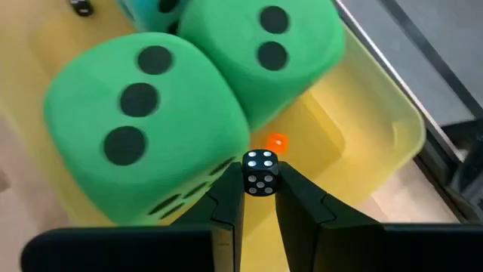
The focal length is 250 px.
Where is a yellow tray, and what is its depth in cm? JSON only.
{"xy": [392, 129], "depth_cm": 21.8}
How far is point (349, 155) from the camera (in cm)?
20.8
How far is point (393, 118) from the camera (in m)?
0.219
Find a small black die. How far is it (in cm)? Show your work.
Pixel: (259, 173)
Edges: (260, 149), (260, 196)
Size in the image = 196 - 149 = 47 px
True size ~ 1.9 cm
Depth = focal length * true size / size in the image = 250 * 1.9 / 47 = 10.1 cm
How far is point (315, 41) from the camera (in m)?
0.133
